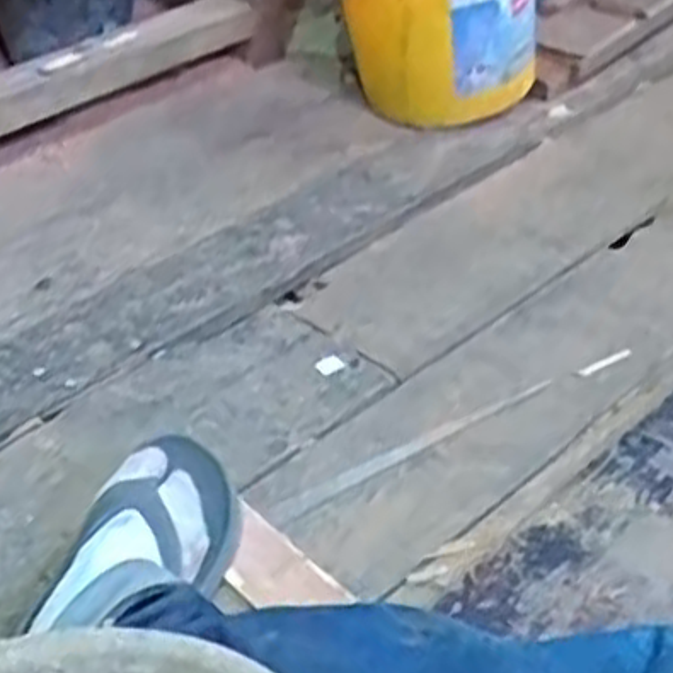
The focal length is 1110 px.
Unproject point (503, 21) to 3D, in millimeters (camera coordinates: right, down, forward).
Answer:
(205, -386, 1372)

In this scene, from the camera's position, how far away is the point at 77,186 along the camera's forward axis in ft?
4.220

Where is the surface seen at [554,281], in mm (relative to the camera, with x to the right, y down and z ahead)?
(220, -55, 1123)

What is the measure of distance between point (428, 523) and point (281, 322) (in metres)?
0.306

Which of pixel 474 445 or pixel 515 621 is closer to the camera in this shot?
pixel 515 621

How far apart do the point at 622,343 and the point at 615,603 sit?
1.126 feet

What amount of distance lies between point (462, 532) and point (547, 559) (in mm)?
72

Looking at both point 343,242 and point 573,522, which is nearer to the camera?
point 573,522

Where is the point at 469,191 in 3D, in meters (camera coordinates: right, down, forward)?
(0.156, -0.170, 1.312)

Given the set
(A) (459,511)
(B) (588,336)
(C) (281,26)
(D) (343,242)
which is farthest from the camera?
(C) (281,26)

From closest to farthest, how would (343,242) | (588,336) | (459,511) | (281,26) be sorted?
(459,511) < (588,336) < (343,242) < (281,26)

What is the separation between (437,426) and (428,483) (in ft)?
0.267

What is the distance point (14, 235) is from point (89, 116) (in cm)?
25.3

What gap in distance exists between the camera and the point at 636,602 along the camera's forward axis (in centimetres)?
81.6

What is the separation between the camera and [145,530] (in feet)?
2.515

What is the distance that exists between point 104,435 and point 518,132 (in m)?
0.716

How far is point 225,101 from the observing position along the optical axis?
61.09 inches

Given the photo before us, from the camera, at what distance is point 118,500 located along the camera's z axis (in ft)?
2.604

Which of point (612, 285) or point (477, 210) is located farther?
point (477, 210)

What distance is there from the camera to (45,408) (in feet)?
3.308

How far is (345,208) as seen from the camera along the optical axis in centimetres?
128.1

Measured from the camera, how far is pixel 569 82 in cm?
150.9

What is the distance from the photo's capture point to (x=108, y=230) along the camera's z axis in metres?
1.256
